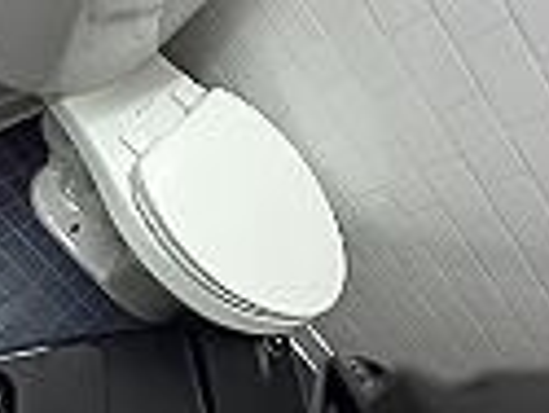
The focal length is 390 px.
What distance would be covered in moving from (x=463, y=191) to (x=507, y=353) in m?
0.413

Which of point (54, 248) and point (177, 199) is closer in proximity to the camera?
point (177, 199)

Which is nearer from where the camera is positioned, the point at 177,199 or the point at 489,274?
the point at 177,199

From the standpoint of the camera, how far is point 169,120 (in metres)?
0.665

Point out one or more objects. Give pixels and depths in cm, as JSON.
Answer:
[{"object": "white toilet", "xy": [107, 257], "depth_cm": 94.1}, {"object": "wall", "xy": [476, 164], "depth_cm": 68.0}]

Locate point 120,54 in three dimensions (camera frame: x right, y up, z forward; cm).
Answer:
(-22.2, 21.9, 56.9)

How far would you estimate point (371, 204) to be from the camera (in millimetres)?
827

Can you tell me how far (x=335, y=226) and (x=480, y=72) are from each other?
374 millimetres

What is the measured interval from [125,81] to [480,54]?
0.556 meters

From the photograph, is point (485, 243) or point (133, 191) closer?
point (133, 191)

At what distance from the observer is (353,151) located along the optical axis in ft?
2.561

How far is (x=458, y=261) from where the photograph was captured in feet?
2.615

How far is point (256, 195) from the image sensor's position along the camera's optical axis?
693 millimetres

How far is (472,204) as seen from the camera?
721 mm

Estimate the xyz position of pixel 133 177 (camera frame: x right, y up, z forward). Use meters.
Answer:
(-0.204, 0.041, 0.570)

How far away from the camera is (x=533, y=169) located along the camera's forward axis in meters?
0.640

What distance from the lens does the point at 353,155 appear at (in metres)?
0.787

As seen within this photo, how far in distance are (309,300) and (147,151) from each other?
38.0 centimetres
